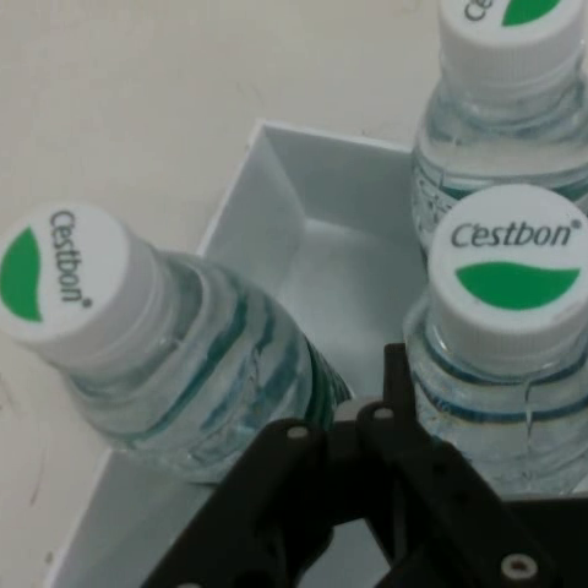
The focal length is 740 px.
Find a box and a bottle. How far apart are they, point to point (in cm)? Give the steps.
Box: pixel (311, 221), depth ≈ 35.7 cm
Bottle: pixel (178, 358), depth ≈ 17.1 cm
Difference in the image plane ≈ 5.1 cm
Depth difference = 35.7 - 17.1 = 18.6 cm
Total distance = √(difference in the image plane² + depth difference²) = √(5.1² + 18.6²) = 19.3 cm
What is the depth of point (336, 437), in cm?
14.6
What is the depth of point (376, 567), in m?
0.30
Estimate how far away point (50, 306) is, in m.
0.15
